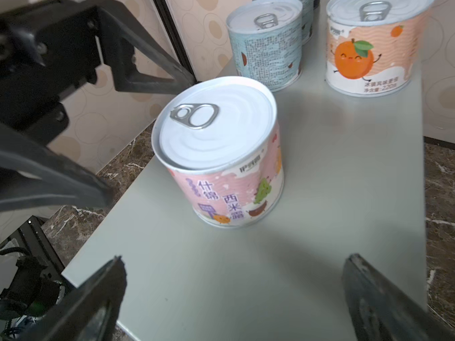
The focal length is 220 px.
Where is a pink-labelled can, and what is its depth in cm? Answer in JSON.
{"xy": [219, 157], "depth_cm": 11.4}
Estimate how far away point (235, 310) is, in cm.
12.0
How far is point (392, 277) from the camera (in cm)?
11.3
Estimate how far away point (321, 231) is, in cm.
13.5
